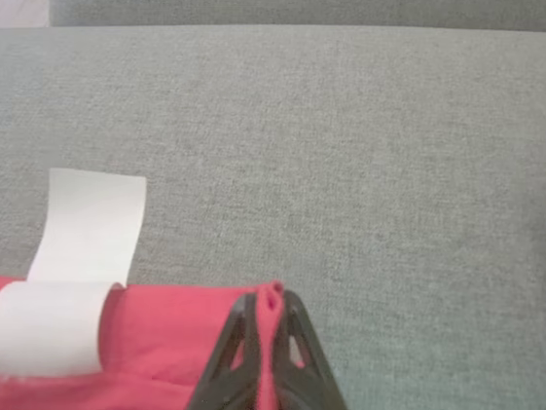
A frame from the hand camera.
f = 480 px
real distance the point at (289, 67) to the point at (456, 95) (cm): 8.9
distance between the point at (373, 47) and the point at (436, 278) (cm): 16.4
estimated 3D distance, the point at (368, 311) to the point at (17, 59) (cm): 26.3
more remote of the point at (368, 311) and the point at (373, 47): point at (373, 47)
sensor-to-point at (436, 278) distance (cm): 17.7
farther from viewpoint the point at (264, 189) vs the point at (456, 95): point at (456, 95)
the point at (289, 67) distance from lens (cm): 27.5
